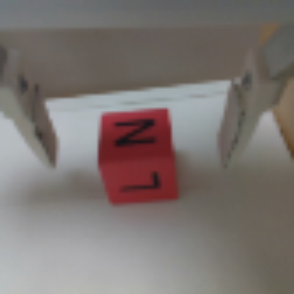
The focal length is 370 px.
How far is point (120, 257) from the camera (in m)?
0.16
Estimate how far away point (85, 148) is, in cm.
20.1
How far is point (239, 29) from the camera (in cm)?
30.3
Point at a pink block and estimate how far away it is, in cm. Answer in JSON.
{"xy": [141, 159], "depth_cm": 15.4}
